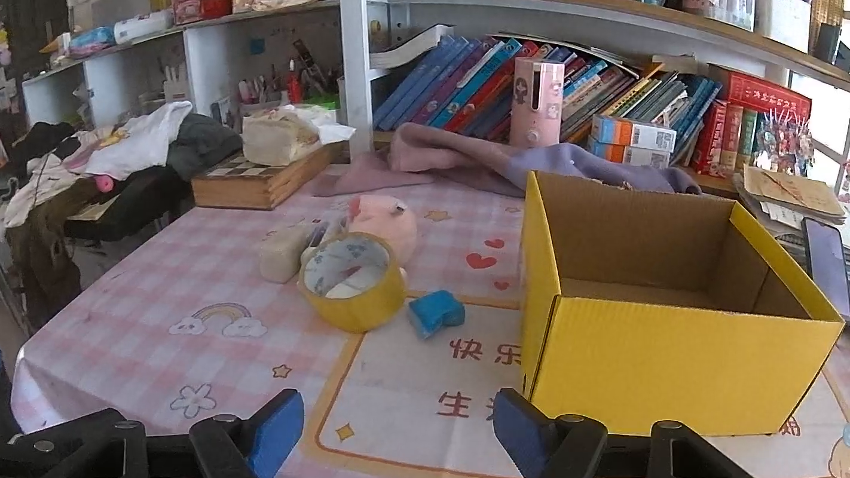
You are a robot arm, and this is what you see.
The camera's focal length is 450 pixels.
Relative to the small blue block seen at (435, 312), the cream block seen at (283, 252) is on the left in the image.
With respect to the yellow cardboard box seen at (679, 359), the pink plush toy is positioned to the left in the frame.
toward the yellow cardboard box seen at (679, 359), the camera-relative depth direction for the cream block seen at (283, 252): closer
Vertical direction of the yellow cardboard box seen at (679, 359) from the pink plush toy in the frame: down
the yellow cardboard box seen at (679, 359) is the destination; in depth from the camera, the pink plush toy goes closer
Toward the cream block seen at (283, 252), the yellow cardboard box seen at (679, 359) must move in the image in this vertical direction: up.
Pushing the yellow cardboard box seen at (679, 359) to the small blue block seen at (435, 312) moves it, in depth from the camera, farther
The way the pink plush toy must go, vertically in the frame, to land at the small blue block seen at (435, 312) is down.
